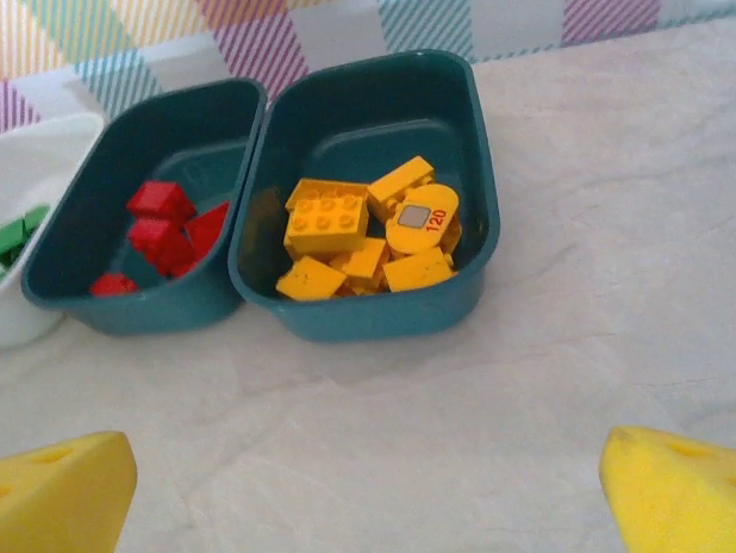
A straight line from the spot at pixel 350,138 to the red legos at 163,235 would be 187mm long.
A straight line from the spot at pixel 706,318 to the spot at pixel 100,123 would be 513mm long.
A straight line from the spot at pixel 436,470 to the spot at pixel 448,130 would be 277mm long.
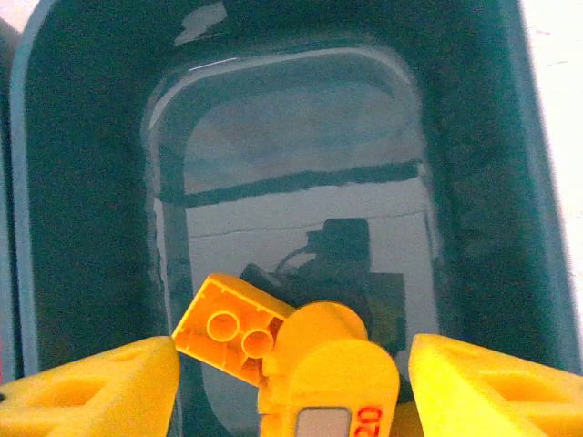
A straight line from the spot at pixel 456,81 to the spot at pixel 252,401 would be 163mm long.
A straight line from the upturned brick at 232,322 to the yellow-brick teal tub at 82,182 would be 83mm long.
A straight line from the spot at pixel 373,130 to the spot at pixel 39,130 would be 137mm long.
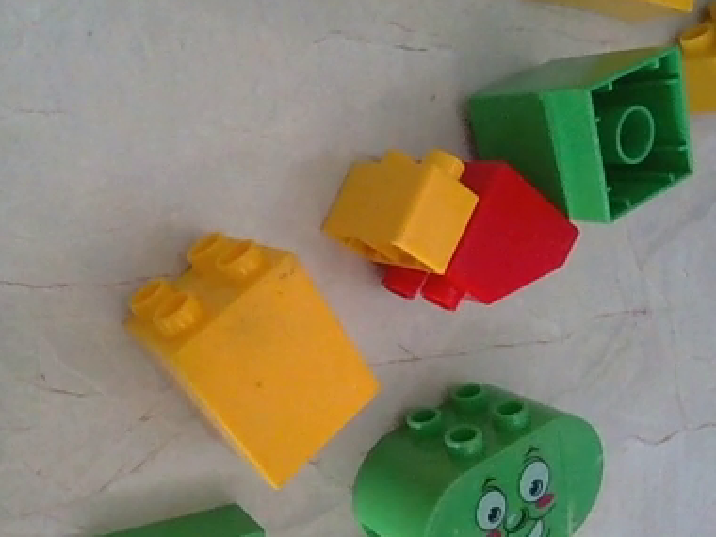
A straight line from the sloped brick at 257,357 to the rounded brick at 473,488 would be 70mm long.
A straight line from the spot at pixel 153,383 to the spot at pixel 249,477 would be 37mm long.
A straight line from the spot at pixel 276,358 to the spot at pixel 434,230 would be 45mm long.
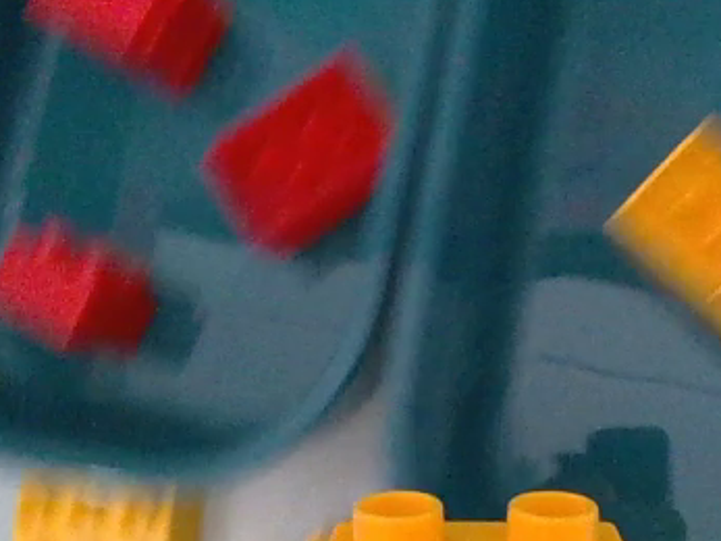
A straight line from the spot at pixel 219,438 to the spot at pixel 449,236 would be 98mm long.
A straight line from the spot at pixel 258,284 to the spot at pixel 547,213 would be 88mm long.
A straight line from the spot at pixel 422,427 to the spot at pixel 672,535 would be 83mm long.
